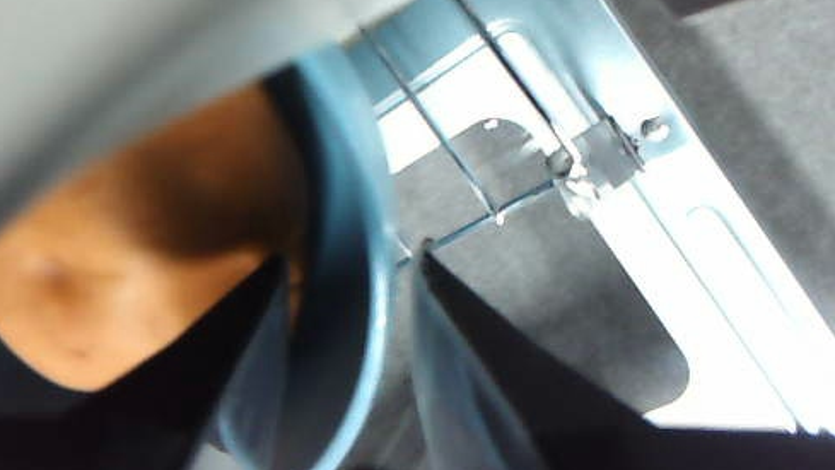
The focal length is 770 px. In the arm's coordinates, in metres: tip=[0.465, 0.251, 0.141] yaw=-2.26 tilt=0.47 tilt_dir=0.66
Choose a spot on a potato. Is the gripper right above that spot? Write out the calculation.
Potato: pixel (123, 243)
Going straight down, the gripper lands at: (358, 271)
Offset right in the picture ~ -0.037 m
Offset up in the picture ~ 0.004 m
Picture right, in the arm's axes = (cos(yaw), sin(yaw)) = (cos(-2.26), sin(-2.26)) = (-0.636, -0.772)
Picture up, in the arm's axes = (-sin(yaw), cos(yaw)) = (0.772, -0.636)
Move = offset right * picture right + offset up * picture up = -0.037 * (-0.636, -0.772) + 0.004 * (0.772, -0.636) = (0.027, 0.026) m
Goal = tip + move = (0.465, 0.251) + (0.027, 0.026) = (0.492, 0.277) m
Length of the move = sqrt(0.027**2 + 0.026**2) = 0.037 m
Lined up (within 0.02 m)? 0.037 >= 0.02, so no
